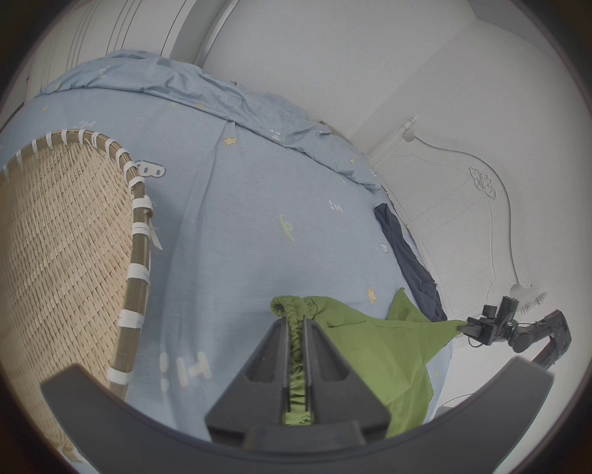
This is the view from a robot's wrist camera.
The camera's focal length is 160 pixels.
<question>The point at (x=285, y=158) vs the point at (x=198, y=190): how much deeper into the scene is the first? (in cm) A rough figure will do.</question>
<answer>Roughly 21 cm</answer>
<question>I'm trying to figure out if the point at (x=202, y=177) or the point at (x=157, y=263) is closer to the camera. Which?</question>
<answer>The point at (x=157, y=263)</answer>
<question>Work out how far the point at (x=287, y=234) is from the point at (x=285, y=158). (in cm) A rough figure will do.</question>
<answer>Roughly 26 cm</answer>
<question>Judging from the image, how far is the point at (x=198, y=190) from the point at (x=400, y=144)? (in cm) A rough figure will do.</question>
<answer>Roughly 136 cm</answer>
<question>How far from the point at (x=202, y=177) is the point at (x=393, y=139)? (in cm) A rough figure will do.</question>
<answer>Roughly 138 cm</answer>
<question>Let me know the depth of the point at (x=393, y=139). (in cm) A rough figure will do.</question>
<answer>Roughly 101 cm</answer>
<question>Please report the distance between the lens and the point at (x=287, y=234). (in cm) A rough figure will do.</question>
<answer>Roughly 26 cm</answer>
